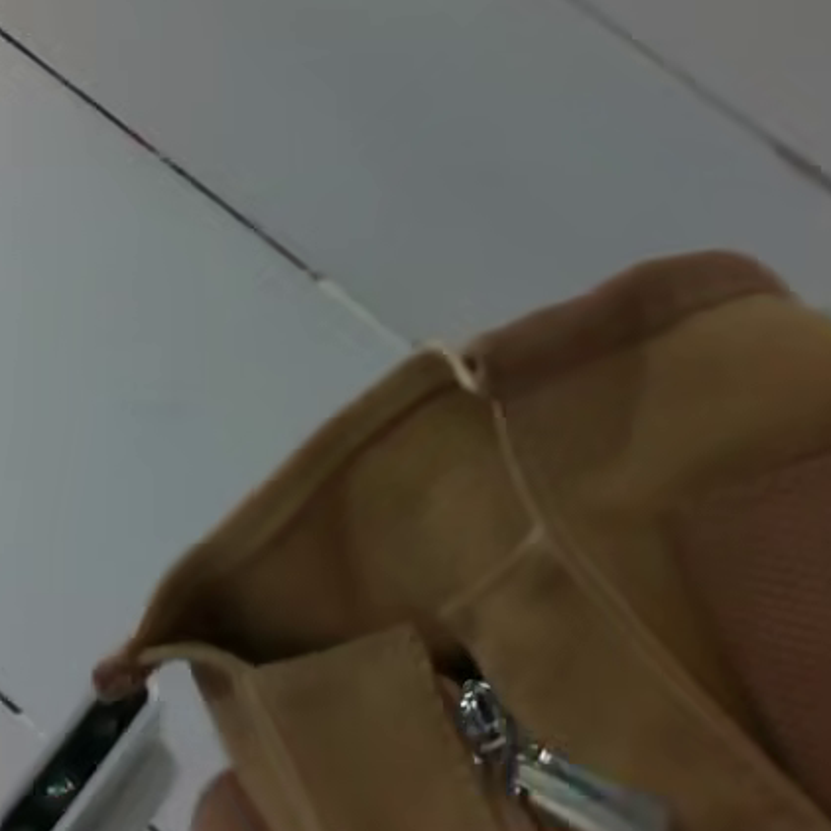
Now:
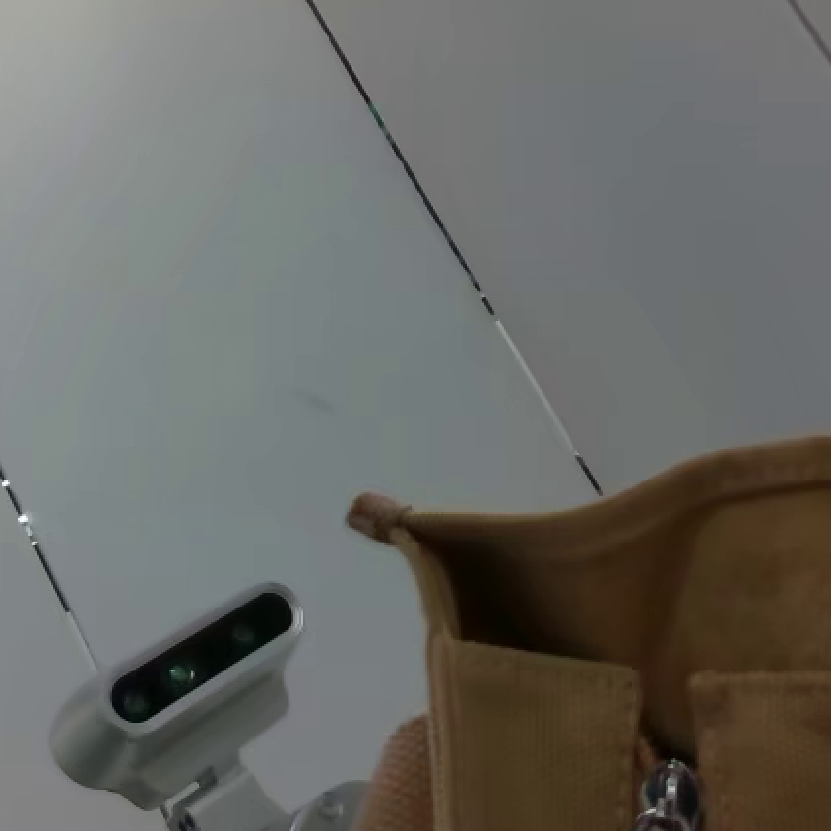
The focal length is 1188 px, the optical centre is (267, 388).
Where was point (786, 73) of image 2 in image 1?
out of view
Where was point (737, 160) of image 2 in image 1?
[431, 46]
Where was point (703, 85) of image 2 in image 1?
out of view
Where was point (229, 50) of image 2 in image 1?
out of view
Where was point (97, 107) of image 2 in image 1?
out of view
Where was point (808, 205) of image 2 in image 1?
[506, 64]
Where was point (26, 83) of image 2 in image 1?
out of view
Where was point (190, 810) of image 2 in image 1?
out of view
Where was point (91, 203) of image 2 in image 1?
out of view
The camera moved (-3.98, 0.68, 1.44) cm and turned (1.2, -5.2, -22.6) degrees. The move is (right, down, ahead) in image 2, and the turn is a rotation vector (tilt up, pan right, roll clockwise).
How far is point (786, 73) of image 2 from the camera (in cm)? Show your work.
Match in image 1: out of view, so can't triangulate
Estimated depth ~ 62.6 cm
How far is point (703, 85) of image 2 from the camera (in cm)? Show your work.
Match in image 1: out of view, so can't triangulate
Estimated depth ~ 67.4 cm
